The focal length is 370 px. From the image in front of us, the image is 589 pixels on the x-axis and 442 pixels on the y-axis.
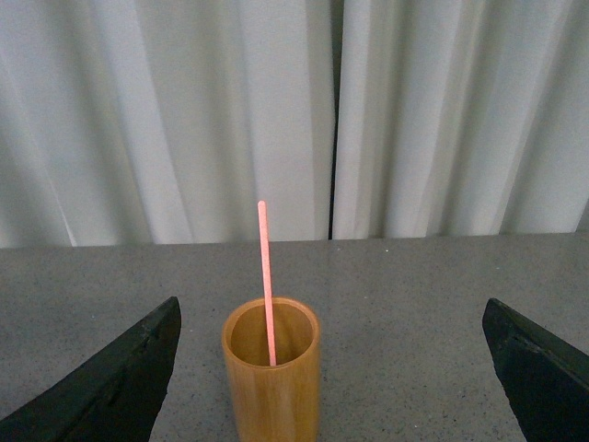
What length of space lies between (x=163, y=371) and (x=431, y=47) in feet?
1.826

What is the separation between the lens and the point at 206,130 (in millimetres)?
575

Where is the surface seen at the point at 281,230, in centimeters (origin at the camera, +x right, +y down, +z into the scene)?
(-2.5, 0.9, 65.8)

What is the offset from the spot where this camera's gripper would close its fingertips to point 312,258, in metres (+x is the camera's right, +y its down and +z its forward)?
(0.021, 0.032, 0.518)

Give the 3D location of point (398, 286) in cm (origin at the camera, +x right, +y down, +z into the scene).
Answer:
(15.5, 9.1, 54.7)

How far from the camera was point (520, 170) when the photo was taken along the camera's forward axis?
2.114 ft

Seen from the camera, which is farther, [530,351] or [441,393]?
[441,393]

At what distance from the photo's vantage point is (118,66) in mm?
520

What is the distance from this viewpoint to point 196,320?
0.492 m

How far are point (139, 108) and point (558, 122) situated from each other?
0.663m

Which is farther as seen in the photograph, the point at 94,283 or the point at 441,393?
the point at 94,283

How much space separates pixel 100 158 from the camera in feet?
1.974

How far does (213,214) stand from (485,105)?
48.5cm

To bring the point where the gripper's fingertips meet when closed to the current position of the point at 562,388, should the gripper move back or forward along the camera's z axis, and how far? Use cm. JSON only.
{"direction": "back", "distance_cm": 2.7}

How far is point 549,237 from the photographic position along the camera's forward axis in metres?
0.665

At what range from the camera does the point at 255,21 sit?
48.5 centimetres

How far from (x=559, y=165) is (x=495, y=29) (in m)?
0.261

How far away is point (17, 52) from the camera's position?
48.9cm

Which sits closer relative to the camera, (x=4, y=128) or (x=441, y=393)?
(x=441, y=393)

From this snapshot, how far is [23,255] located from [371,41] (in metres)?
0.673

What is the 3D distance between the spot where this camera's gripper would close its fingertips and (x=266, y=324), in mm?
249

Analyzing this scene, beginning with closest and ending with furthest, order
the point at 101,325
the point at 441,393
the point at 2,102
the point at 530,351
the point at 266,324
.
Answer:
the point at 530,351, the point at 266,324, the point at 441,393, the point at 101,325, the point at 2,102

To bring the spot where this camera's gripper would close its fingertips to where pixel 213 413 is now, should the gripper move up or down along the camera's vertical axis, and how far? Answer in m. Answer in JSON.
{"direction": "down", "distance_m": 0.170}

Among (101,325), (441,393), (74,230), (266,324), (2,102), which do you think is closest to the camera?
(266,324)

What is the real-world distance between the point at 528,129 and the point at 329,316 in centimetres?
43.5

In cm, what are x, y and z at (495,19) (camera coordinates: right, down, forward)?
(28.6, -29.5, 51.9)

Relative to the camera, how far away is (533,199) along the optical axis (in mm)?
666
